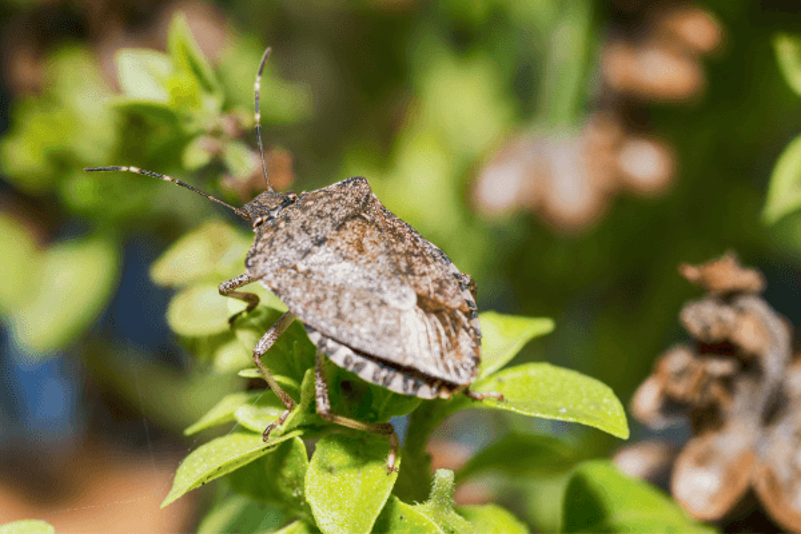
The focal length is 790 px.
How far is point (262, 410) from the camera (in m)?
0.037
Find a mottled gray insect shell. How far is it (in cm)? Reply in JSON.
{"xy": [366, 287], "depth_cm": 4.0}
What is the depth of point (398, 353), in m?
0.038
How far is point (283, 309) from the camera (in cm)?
3.9
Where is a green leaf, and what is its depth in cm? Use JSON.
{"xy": [556, 397], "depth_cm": 3.9}
